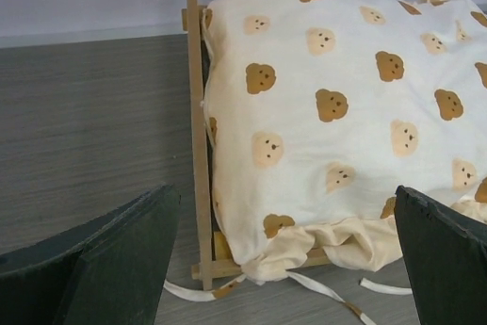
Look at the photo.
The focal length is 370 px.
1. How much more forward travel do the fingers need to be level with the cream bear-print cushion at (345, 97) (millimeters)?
It's 208 millimeters.
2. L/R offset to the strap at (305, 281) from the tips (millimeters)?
Something like 17 millimeters right.
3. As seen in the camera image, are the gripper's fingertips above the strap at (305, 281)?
Yes.
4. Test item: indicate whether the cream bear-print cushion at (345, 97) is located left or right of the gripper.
Confirmed: right.
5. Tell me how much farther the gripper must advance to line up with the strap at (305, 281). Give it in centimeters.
Estimated 7.8 centimeters.
